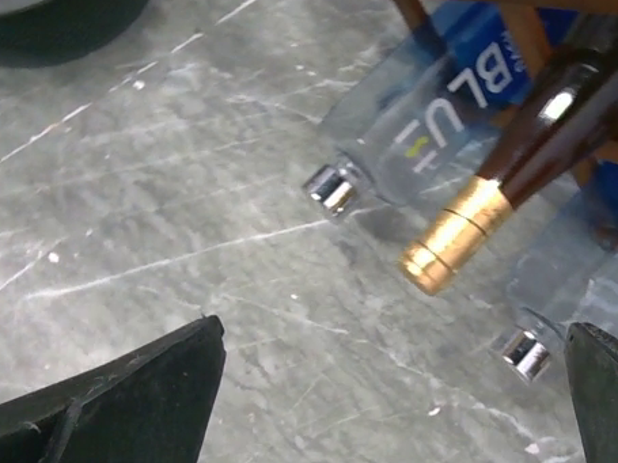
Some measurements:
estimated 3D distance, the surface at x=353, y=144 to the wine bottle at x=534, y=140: 11 cm
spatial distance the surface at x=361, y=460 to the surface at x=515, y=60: 29 cm
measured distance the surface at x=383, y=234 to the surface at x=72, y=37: 28 cm
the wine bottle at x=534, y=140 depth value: 29 cm
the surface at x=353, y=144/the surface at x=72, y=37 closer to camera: the surface at x=353, y=144
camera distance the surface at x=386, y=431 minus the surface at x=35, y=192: -7 cm
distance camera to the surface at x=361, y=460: 40 cm
